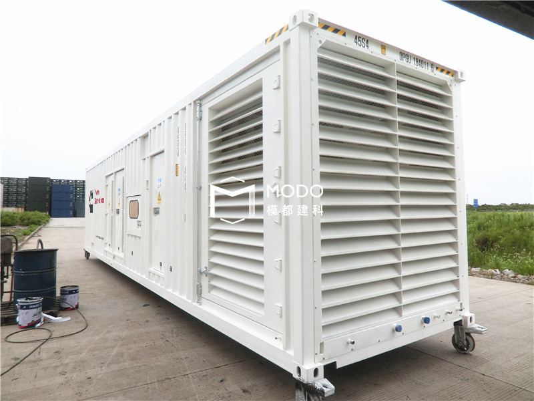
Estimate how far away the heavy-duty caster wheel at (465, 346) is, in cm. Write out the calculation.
Edges: (451, 343), (475, 343)
Physical size ≈ 27.0 cm
Apparent size = 475 - 451 = 24 px
Focal length ≈ 370 px
Distance = focal length × physical size / apparent size = 370 × 27.0 / 24 = 416.2 cm
